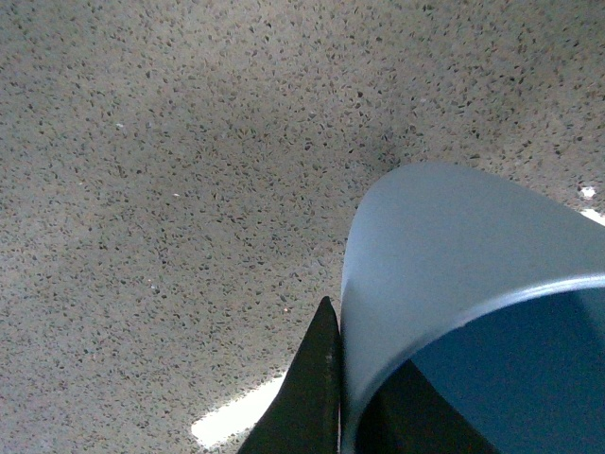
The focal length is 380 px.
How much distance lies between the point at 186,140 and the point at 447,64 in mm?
133

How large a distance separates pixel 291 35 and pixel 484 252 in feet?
0.501

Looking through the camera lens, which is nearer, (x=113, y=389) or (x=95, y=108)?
(x=95, y=108)

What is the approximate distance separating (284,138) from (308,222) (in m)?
0.045

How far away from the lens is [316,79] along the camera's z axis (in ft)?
0.602

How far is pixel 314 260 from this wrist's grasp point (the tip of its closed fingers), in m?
0.101

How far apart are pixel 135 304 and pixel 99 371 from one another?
0.053m

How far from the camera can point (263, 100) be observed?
0.188 metres

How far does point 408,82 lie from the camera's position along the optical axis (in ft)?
0.581

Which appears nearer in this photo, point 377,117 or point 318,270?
point 377,117

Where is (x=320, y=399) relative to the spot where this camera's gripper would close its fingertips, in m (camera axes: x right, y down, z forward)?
(-0.006, 0.007, -0.037)

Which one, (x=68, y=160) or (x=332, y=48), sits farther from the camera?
(x=68, y=160)

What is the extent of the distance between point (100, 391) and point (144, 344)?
46 millimetres

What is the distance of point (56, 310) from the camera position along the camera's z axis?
22.4 cm

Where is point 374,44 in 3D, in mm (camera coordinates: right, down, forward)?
(34, -88, 176)

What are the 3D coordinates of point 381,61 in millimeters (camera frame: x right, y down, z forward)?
(37, -80, 177)

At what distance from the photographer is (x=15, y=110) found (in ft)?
0.665

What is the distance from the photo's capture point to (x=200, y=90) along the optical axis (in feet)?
0.627

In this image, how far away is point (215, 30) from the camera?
184 millimetres

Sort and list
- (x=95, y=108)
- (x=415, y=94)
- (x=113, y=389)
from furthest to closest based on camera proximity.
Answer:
(x=113, y=389) → (x=95, y=108) → (x=415, y=94)

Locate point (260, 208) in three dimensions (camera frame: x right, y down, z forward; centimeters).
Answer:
(-2.2, -1.3, 20.0)

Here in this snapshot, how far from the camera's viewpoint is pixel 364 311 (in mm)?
79

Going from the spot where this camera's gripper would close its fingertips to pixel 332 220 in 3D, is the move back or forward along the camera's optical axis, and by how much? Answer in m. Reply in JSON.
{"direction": "forward", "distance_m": 0.094}

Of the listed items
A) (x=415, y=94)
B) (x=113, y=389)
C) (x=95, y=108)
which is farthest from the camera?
(x=113, y=389)

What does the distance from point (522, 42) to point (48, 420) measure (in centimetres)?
34.4

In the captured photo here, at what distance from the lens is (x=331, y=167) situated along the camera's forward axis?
190mm

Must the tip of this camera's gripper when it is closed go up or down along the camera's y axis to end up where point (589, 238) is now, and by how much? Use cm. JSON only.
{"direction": "up", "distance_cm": 2.0}
